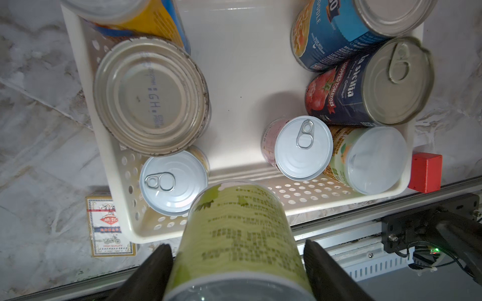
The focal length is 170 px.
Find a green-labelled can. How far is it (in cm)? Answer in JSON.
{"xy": [236, 224], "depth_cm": 8.1}
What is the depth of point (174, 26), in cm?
13.7
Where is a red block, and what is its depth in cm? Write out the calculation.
Pixel: (424, 171)
Edge pixels: (423, 193), (428, 153)
Size in pixels = √((428 - 423)² + (193 - 153)²) = 40 px
Real size ≈ 6.3 cm
Distance = focal length · real size / size in pixels = 170 · 6.3 / 40 = 26.8 cm
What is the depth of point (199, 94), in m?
0.132
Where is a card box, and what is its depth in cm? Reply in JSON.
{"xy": [110, 227], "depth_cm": 23.3}
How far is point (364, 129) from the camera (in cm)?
18.7
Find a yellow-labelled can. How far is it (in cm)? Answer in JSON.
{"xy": [173, 182], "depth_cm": 19.0}
